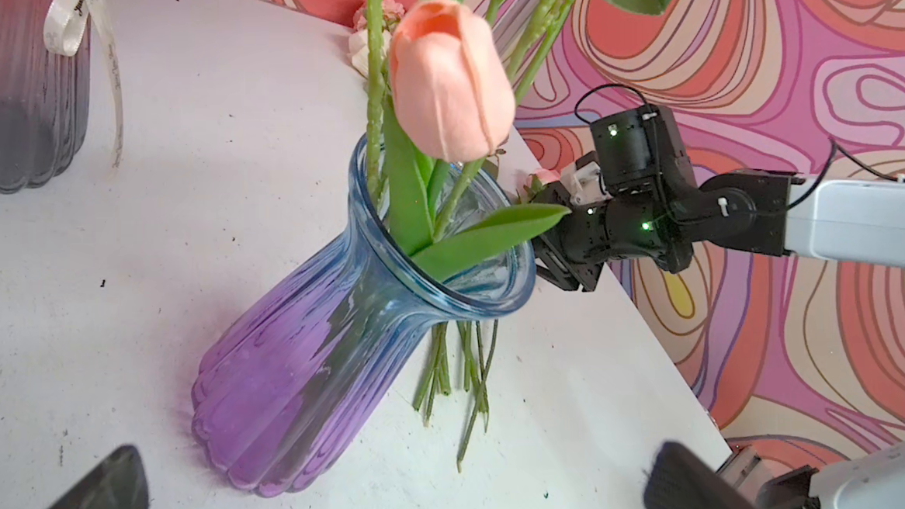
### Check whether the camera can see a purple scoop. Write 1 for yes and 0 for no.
0

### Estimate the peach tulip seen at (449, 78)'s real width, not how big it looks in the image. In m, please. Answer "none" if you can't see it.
roughly 0.030 meters

